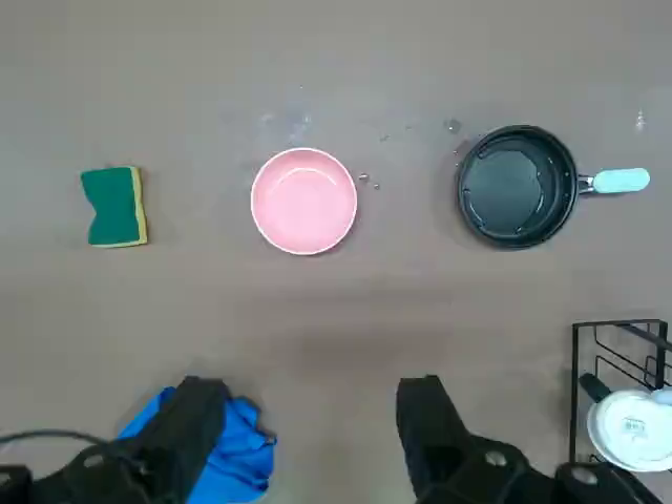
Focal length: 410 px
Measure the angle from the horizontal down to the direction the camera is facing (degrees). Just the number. 84
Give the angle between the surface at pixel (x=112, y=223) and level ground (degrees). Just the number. 5
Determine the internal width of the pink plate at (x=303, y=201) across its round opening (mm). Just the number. 122
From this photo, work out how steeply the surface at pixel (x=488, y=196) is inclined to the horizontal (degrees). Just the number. 3
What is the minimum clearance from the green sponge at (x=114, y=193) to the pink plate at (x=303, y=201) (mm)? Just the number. 152
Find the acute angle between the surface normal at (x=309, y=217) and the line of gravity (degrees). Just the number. 6
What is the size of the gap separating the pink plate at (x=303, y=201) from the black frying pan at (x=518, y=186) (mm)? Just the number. 136
